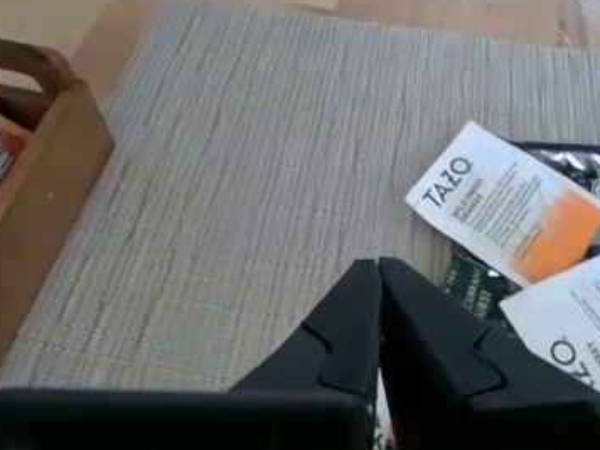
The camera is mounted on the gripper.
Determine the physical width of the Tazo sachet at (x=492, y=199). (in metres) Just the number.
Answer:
0.081
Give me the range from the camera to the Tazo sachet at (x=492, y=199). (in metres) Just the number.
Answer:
0.272
